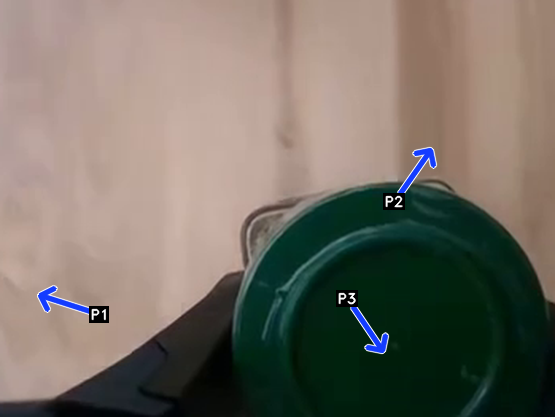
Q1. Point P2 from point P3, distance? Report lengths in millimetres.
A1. approx. 140 millimetres

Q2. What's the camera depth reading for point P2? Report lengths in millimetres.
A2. approx. 198 millimetres

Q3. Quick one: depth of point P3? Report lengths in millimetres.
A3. approx. 71 millimetres

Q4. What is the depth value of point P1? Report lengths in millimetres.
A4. approx. 213 millimetres

